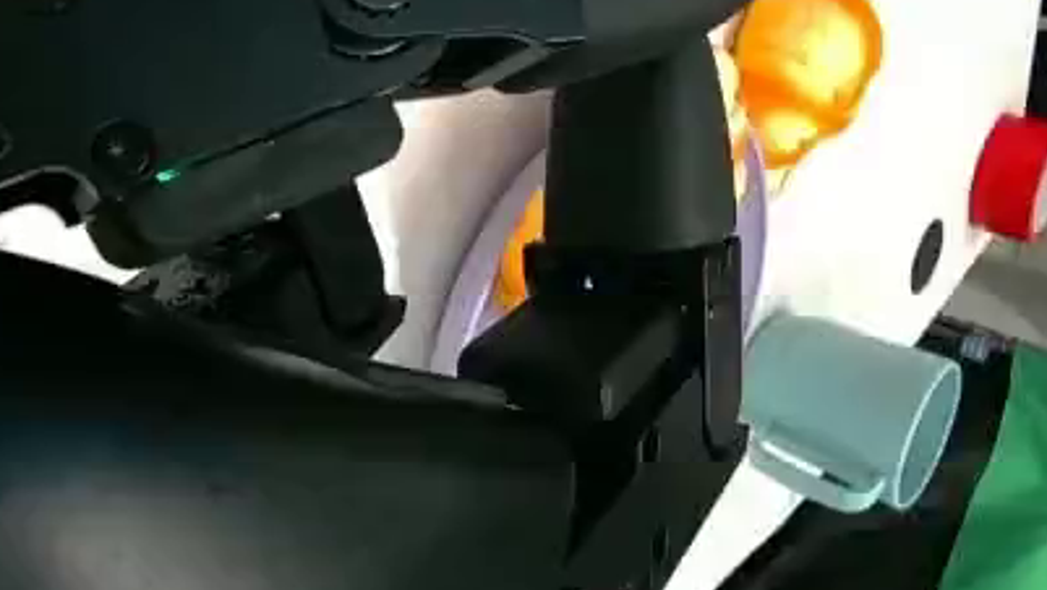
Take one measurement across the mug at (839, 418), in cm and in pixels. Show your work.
True size ≈ 8.8 cm
Opposite edges: (814, 500), (865, 336)
Size in the image = √((865 - 814)² + (500 - 336)²) = 172 px
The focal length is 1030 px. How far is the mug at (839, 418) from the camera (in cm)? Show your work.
Distance = focal length × true size / size in the image = 1030 × 8.8 / 172 = 52.7 cm
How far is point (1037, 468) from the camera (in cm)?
111.5
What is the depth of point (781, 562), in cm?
102.0
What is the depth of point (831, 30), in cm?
43.4
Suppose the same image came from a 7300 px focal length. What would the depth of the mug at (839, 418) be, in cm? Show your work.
Distance = focal length × true size / size in the image = 7300 × 8.8 / 172 = 373.5 cm
